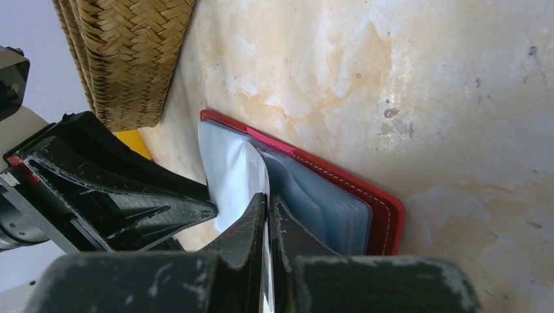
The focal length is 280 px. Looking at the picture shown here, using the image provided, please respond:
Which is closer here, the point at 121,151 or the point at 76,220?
the point at 76,220

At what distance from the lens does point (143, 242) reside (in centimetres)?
21.5

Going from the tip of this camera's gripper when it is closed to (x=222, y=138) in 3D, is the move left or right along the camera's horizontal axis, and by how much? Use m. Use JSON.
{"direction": "left", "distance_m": 0.031}

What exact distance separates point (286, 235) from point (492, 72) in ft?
0.227

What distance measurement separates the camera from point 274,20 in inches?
4.86

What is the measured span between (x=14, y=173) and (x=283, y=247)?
0.183 meters

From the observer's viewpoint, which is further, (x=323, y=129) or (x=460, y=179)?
(x=323, y=129)

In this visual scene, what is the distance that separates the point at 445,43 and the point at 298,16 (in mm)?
59

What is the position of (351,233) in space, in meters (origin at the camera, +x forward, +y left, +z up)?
(0.109, -0.029, -0.029)

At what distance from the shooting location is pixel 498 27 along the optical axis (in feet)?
0.208

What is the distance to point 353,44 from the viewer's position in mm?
95

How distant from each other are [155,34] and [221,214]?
132 millimetres

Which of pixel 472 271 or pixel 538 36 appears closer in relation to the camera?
pixel 538 36

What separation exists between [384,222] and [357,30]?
0.068m

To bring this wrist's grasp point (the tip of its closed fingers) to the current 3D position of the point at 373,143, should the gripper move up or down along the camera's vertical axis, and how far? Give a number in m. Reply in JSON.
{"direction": "up", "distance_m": 0.026}

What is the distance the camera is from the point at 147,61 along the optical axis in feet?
0.669

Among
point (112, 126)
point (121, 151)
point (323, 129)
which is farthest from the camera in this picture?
point (112, 126)

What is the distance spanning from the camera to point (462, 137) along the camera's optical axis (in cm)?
7.6

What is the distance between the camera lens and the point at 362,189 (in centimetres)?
10.7

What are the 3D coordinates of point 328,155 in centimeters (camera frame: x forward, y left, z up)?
(12.0, -2.2, 0.1)

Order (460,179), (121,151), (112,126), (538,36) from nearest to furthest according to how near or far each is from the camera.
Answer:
(538,36), (460,179), (121,151), (112,126)

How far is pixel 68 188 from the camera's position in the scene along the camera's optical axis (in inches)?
7.26

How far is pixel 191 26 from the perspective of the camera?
0.628 ft

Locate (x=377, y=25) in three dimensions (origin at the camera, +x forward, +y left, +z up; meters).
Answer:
(0.086, -0.031, 0.041)

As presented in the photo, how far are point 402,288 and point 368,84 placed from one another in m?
0.077

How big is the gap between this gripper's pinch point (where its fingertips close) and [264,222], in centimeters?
4.2

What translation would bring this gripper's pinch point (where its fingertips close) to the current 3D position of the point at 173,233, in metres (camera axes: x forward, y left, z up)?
(0.068, 0.076, -0.037)
